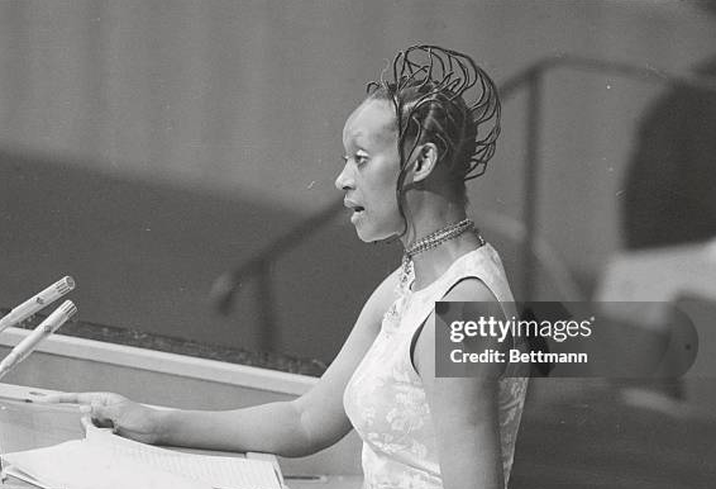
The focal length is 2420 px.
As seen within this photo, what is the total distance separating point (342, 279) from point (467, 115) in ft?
2.02

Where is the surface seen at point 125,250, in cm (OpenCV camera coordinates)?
(-63, 2, 654)

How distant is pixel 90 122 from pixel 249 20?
0.51m

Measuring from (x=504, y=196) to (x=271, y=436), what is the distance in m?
0.89

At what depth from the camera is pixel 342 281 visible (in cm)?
647

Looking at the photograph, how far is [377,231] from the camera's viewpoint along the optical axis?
623 centimetres

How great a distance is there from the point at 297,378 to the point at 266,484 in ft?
2.74

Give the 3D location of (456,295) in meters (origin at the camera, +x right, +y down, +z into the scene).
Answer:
(0.23, 0.12, 5.75)

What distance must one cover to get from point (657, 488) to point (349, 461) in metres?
0.90

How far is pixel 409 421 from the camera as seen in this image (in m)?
5.51

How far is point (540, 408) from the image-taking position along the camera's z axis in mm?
6349

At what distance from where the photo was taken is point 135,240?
21.4 feet

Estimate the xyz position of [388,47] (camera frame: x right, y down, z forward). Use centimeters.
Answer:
(8, -52, 638)

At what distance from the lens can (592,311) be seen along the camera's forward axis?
252 inches

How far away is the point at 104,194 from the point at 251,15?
2.05ft

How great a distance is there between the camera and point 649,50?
644 centimetres

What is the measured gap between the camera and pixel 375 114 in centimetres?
620

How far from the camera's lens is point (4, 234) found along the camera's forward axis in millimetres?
6527
